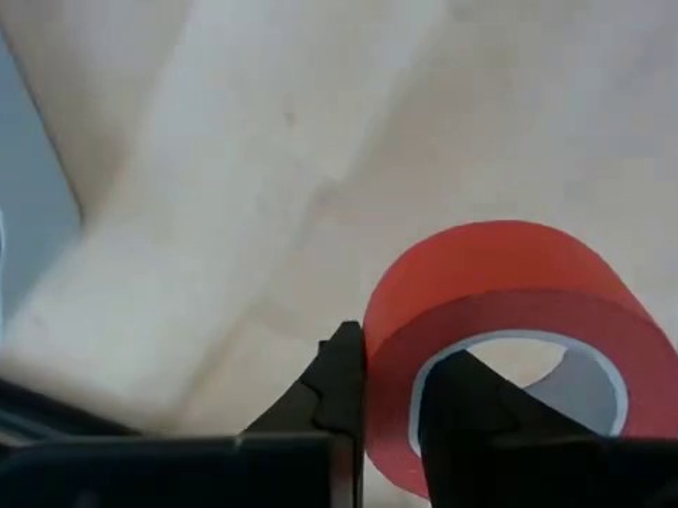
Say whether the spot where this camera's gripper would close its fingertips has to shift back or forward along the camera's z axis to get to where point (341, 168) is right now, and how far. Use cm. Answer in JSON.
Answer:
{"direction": "forward", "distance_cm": 11.2}

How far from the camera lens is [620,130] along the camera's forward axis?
216mm

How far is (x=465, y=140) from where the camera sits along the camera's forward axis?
0.216 metres

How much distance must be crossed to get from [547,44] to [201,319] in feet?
0.727

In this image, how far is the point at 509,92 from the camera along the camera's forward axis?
206 mm

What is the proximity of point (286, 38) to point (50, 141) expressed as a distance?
11.7 cm

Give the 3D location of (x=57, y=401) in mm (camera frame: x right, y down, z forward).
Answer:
(-177, 93, 284)

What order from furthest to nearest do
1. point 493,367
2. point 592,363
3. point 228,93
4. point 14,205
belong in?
1. point 493,367
2. point 228,93
3. point 14,205
4. point 592,363

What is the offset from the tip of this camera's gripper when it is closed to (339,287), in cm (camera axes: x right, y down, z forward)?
(-1.0, -0.2, 14.5)

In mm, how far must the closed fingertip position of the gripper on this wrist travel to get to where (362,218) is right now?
131

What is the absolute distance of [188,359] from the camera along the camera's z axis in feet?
0.905

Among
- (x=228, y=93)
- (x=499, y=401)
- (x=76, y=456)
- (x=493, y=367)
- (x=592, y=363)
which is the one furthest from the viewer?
(x=493, y=367)

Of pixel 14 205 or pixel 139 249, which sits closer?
pixel 14 205

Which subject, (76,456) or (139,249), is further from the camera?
(139,249)

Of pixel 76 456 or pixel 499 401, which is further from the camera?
pixel 499 401

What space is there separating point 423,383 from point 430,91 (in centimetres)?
15.5

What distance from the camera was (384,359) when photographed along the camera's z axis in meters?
0.082

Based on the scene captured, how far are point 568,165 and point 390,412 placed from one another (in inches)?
7.35

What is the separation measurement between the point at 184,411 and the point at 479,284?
27.3 centimetres

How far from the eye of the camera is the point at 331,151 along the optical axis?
0.711 ft

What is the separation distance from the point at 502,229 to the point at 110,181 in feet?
0.649

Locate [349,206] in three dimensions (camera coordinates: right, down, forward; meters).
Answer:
(0.005, -0.024, 0.231)

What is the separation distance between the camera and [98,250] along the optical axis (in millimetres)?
238

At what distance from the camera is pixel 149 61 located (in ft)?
0.640

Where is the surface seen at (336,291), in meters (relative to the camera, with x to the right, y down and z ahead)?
(-0.001, 0.021, 0.255)

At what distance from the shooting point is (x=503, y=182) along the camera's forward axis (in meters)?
0.227

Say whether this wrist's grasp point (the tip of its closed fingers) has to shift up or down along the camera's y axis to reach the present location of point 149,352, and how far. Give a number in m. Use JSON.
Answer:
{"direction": "down", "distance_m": 0.038}
